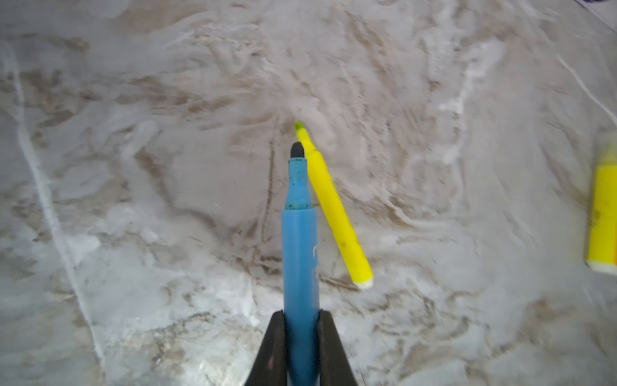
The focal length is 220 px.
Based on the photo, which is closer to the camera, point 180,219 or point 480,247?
point 180,219

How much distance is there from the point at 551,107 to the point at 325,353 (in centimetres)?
31.9

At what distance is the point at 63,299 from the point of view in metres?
0.132

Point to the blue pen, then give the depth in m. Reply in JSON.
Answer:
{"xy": [300, 254], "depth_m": 0.085}

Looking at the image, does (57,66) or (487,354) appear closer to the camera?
(57,66)

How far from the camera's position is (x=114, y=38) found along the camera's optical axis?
6.04 inches

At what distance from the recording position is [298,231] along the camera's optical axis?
0.278 feet

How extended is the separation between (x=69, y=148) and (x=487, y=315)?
334 millimetres

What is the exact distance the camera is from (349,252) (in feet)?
0.505

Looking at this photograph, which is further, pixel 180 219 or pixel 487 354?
pixel 487 354

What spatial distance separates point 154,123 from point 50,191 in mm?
73

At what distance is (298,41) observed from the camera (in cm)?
17.8

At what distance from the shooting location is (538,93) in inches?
8.66

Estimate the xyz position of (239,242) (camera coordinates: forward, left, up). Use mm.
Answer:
(154, 47, -26)

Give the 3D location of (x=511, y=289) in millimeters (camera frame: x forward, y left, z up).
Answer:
(190, -181, -70)

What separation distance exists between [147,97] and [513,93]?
324mm

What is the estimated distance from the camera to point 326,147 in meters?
0.173

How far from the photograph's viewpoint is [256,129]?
0.164 meters
